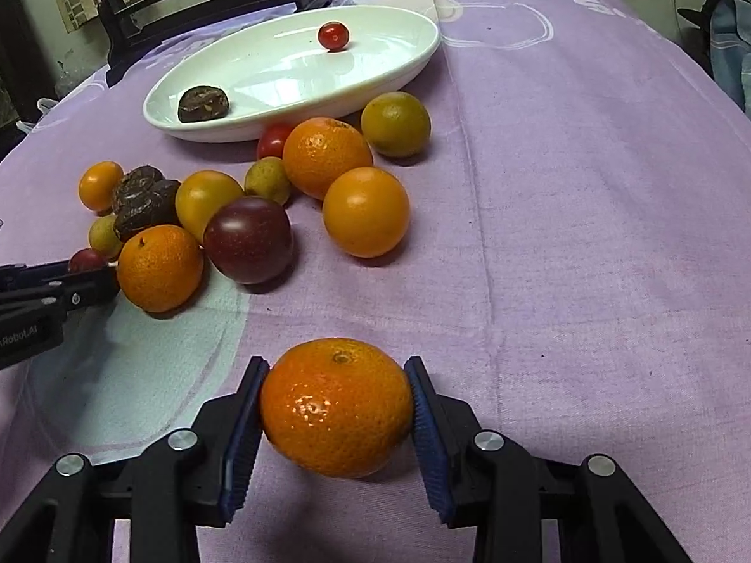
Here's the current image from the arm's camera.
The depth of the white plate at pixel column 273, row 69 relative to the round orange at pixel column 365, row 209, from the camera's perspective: farther.
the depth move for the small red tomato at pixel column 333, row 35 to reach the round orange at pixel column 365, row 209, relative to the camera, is closer
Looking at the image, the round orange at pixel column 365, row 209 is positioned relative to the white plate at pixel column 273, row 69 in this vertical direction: down.
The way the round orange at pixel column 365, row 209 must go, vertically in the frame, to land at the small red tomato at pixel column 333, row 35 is up.
